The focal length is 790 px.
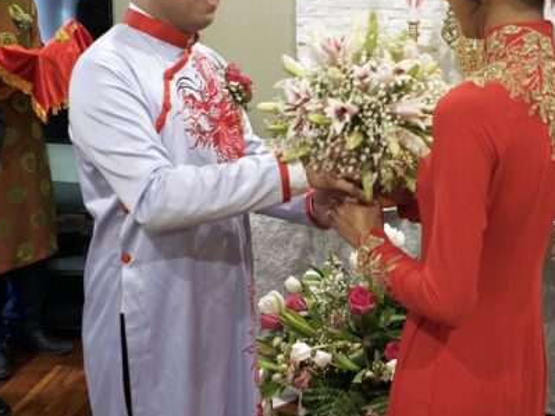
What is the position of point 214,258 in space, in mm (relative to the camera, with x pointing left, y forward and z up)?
(140, 1823, -113)

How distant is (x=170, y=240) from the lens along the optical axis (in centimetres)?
175

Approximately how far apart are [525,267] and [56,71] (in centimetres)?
236

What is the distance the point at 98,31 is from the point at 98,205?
8.63 feet

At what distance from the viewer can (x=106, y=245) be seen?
1781 mm

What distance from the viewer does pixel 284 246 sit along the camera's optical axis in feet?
11.3

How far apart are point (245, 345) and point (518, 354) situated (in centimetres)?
76

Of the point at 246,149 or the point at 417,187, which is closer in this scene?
the point at 417,187

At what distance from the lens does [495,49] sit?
1.24 metres

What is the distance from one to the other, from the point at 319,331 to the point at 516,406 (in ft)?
2.75

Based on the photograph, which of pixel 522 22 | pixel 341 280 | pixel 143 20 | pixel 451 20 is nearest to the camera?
pixel 522 22

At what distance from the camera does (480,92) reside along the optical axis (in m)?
1.19

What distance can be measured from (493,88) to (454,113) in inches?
2.9

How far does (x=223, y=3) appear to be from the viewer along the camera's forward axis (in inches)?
167

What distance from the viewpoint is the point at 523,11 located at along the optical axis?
49.8 inches

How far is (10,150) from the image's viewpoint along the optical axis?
3453 mm

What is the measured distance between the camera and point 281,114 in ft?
4.87

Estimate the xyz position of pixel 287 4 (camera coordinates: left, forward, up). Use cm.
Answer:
(-5, 414, 107)

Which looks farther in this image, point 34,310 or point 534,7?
point 34,310

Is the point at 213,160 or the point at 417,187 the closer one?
the point at 417,187

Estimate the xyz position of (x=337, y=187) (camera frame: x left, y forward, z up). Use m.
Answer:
(-0.11, 1.48, 0.04)

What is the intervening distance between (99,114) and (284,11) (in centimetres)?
269

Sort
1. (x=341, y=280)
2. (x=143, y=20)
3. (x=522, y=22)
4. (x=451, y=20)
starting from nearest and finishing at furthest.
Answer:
(x=522, y=22) < (x=143, y=20) < (x=341, y=280) < (x=451, y=20)
